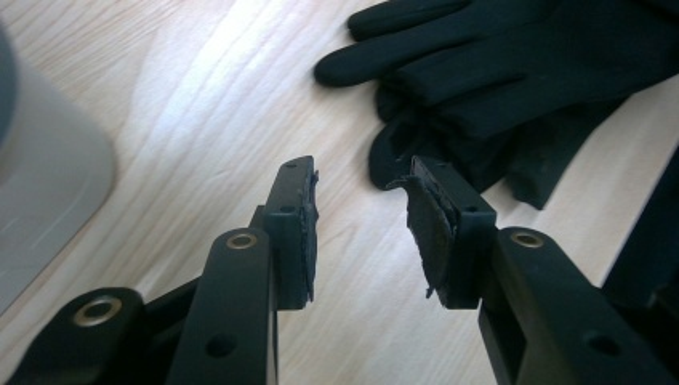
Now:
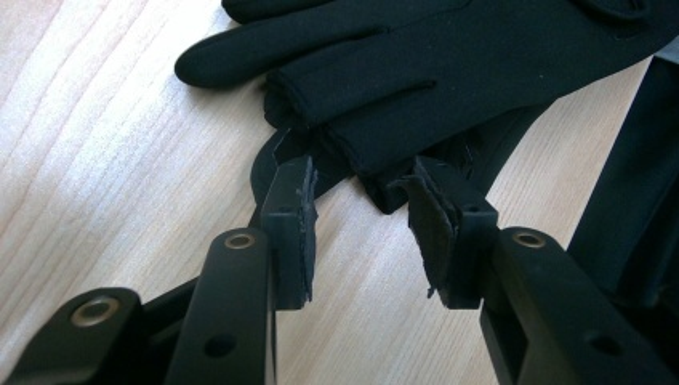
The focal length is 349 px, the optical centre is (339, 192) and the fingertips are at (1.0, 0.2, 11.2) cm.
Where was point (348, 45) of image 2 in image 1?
[451, 50]
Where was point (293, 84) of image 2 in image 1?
[413, 76]
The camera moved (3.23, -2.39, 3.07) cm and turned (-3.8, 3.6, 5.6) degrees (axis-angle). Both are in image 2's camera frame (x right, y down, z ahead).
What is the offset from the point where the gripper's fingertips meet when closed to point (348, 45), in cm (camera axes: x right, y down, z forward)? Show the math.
Same point in image 1: (451, 50)
Lens distortion: small
With the camera's turn undone = (451, 50) rotated by (3.8, -3.6, -5.6) degrees = (415, 15)
Shift in x = 415 - 348 = 67 px
Pixels from centre = 415 - 339 = 76 px
Depth = (focal length × move right - pixels from centre × move ahead) / shift = (349 × 3.23 - 76 × 3.07) / 67 = (1127.27 - 233.32) / 67 = 893.95 / 67 = 13.3 cm
Right of the camera = (x - centre x) × depth / focal length = (348 - 339) × 13.3 / 349 = 0.3 cm
Down from the camera = (y - centre y) × depth / focal length = (45 - 192) × 13.3 / 349 = -5.6 cm
Offset = (right, down, depth) - fingertips = (0.3, -5.6, 13.3) - (1.0, 0.2, 11.2) = (-0.7, -5.8, 2.1) cm
Between the fingers? no
